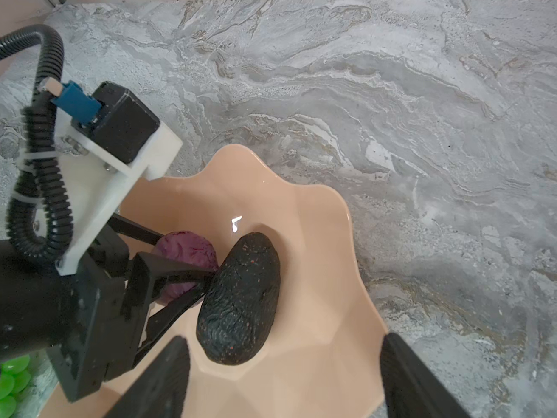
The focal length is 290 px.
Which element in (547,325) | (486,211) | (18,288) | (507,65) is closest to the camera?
(18,288)

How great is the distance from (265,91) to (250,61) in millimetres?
59

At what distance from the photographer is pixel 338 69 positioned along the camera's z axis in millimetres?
322

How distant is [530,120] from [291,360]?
284 mm

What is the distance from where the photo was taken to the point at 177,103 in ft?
1.218

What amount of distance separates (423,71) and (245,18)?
0.258 meters

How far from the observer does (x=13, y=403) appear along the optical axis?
0.891 feet

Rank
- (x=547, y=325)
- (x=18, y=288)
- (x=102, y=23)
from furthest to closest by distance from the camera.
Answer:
(x=102, y=23), (x=547, y=325), (x=18, y=288)

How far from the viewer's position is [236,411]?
0.224 m

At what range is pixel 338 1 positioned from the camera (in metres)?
0.359

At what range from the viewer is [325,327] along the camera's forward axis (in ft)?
0.704

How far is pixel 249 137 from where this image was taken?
322 mm

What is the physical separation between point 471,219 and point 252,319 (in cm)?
19.3

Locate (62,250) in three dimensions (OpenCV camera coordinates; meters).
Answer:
(-0.103, 0.018, 0.140)

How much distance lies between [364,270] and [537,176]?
0.529 ft

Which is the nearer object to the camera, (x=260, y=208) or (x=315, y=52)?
(x=260, y=208)

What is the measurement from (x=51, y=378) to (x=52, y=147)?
26.7 centimetres

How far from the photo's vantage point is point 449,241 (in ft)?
0.771

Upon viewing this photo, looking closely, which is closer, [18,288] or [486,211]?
[18,288]

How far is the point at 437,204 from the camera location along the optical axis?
0.246 metres

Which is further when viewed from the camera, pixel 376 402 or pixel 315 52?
pixel 315 52

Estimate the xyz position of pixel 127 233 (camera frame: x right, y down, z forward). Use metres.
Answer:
(-0.112, 0.016, 0.215)

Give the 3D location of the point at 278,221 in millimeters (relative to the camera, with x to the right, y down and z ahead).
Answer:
(-1, 9, 248)
